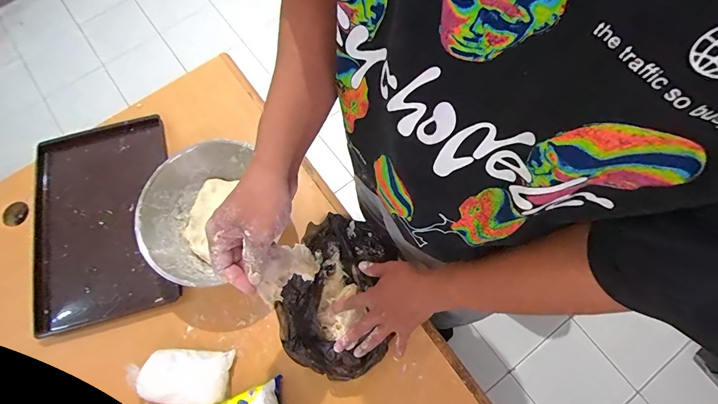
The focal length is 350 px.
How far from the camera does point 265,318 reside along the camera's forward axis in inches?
23.06

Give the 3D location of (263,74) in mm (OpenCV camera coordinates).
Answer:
(-517, -691, 1889)

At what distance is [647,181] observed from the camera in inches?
7.78

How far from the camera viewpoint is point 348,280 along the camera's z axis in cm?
58.0

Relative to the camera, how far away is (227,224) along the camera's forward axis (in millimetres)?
339

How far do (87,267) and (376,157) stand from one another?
1.880ft

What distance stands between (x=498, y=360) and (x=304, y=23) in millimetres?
1234

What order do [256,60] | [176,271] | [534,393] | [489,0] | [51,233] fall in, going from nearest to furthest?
1. [489,0]
2. [176,271]
3. [51,233]
4. [534,393]
5. [256,60]

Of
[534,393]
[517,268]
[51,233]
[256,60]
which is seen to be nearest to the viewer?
[517,268]

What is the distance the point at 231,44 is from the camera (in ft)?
6.065

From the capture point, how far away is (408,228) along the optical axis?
372 mm

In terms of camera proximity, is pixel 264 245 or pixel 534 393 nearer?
pixel 264 245

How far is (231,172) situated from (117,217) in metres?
0.221

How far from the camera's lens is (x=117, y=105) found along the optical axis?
65.24 inches

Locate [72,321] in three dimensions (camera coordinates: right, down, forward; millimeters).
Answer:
(-475, 199, 578)

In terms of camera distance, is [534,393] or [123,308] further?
[534,393]

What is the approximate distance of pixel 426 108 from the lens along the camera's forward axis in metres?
0.247

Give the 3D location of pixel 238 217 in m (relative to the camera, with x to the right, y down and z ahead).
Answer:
(-0.116, 0.015, 0.335)

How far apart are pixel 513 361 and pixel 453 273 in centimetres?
101.2

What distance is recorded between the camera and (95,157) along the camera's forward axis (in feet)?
2.211

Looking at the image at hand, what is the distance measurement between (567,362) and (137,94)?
2197 millimetres

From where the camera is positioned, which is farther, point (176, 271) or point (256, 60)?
point (256, 60)

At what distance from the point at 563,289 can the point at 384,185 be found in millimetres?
189
